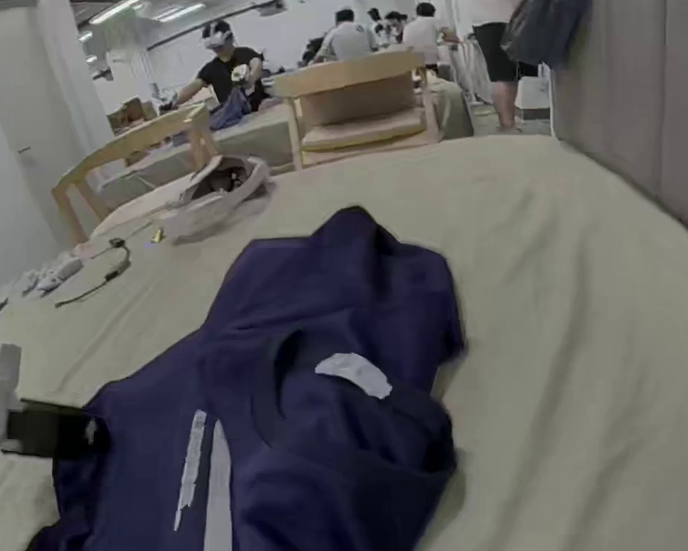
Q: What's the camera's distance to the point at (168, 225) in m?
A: 0.78 metres
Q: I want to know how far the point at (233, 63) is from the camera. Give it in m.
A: 2.98 metres
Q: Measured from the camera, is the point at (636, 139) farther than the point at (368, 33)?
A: no
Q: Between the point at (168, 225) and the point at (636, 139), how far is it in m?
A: 0.81 metres
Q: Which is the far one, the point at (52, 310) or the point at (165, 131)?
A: the point at (165, 131)
